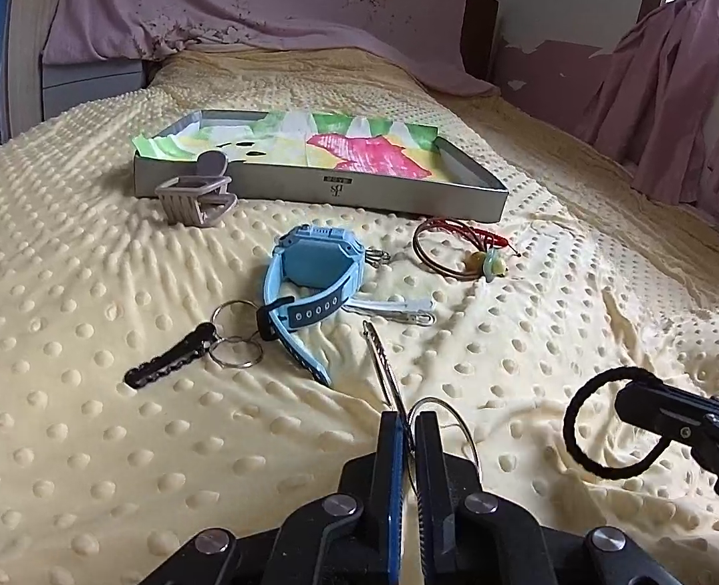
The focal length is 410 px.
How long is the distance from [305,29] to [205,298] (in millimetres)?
1393

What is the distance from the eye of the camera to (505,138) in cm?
106.4

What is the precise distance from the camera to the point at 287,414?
0.575ft

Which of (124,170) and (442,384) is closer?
(442,384)

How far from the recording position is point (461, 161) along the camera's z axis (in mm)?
487

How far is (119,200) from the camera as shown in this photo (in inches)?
12.08

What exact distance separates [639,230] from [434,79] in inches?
43.01

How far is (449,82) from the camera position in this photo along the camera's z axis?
4.806 ft

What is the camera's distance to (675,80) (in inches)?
28.43

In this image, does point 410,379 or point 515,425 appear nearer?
point 515,425

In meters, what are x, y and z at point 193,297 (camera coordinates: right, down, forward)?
(-0.098, 0.002, 0.229)

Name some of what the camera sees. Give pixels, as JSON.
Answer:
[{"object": "black hair tie", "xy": [604, 428]}]

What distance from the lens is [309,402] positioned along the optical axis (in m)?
0.184

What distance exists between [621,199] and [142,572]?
1.043 meters

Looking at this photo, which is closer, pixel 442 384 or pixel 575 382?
pixel 442 384

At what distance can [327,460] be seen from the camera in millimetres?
158

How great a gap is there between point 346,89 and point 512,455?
38.48 inches

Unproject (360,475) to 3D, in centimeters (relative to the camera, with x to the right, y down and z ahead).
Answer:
(0.0, 4.2, 8.9)
